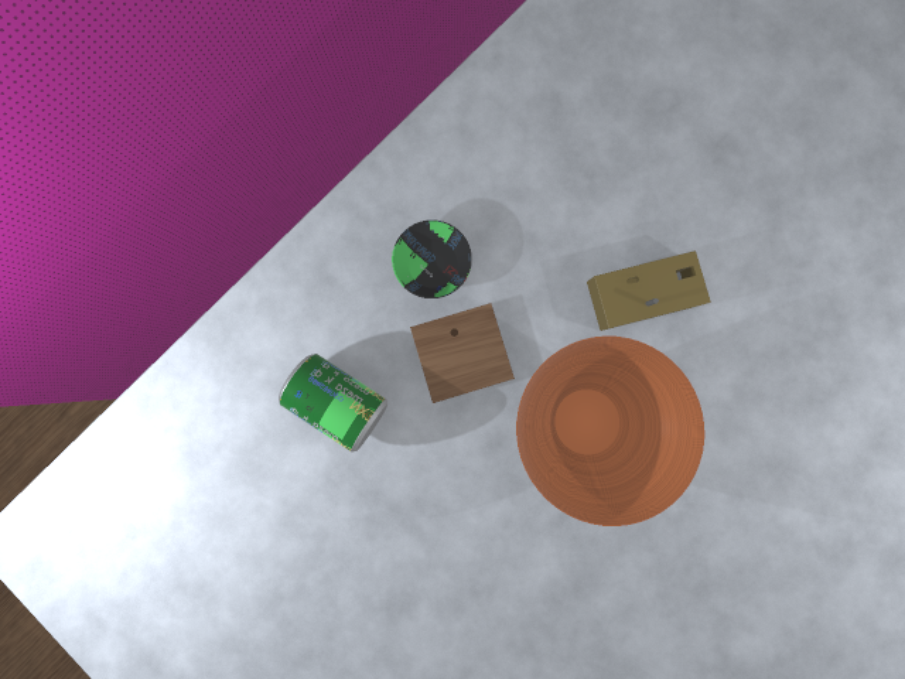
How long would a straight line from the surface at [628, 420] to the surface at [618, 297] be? 15.4 centimeters.
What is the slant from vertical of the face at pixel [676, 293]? 90°.
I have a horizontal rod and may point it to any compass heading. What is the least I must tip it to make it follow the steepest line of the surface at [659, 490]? 62°.
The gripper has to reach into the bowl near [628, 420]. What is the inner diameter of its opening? 20.1 centimeters.
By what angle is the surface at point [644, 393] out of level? 55°.
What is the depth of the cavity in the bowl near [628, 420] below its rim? 9.4 centimeters.
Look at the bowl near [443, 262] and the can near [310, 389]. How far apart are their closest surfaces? 12.5 centimeters.
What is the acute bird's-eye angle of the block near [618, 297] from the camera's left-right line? 14°.
